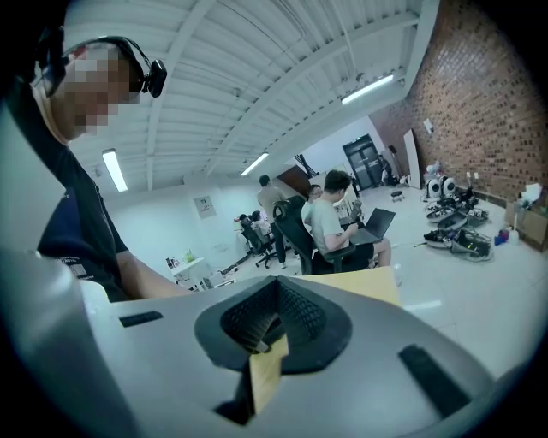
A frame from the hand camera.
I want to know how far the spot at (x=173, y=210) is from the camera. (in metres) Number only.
2.766

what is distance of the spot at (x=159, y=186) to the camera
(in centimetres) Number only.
263.7

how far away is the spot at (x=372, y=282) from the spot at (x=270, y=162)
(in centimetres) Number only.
471.7

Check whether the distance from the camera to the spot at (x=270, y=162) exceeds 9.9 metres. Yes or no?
No

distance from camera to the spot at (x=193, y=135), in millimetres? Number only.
1967

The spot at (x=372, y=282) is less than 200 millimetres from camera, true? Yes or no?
No

